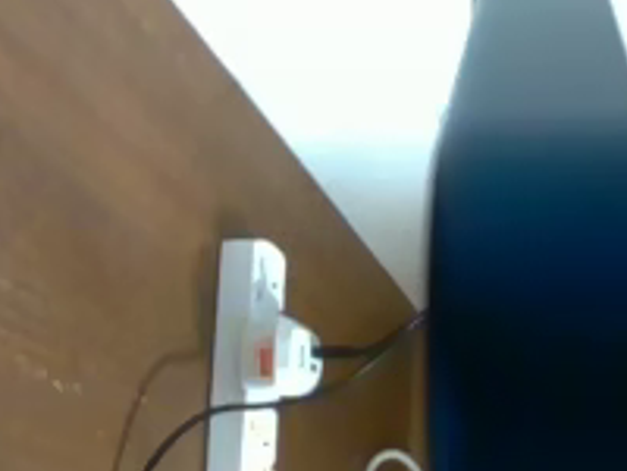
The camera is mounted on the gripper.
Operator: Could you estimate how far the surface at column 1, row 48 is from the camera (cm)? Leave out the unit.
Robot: 50.5
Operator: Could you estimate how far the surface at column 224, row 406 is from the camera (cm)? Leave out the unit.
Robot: 67.4
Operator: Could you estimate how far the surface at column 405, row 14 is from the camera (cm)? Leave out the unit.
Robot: 63.6
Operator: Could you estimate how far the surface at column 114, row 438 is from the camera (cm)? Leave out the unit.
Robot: 57.3
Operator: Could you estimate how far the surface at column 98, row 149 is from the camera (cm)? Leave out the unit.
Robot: 57.4
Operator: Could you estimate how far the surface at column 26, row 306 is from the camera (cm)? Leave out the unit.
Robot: 51.1
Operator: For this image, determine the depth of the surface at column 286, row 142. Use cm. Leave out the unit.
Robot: 80.2
